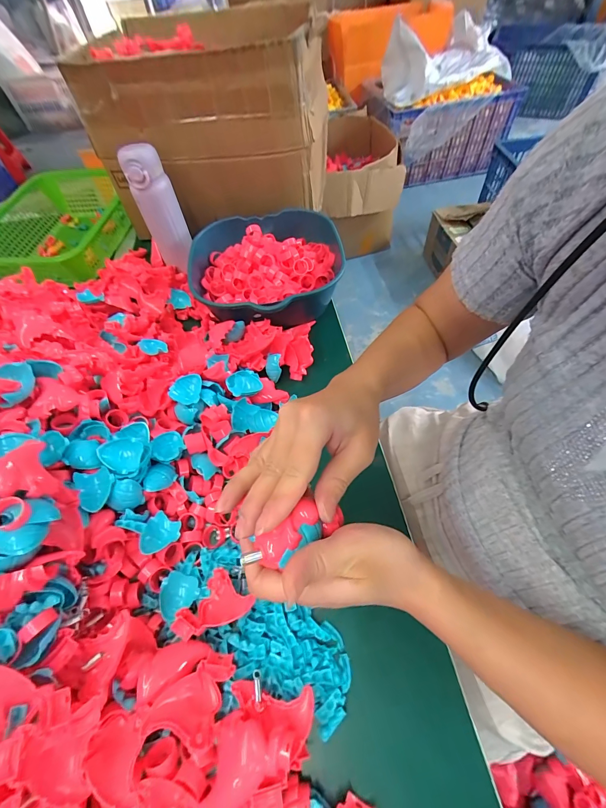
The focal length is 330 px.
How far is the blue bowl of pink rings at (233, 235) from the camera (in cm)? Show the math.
Endpoints: (187, 267), (344, 267)
True size ≈ 26.9 cm
Size in the image = 344 − 187 = 157 px
Distance from the camera = focal length × true size / size in the image = 330 × 26.9 / 157 = 56.5 cm
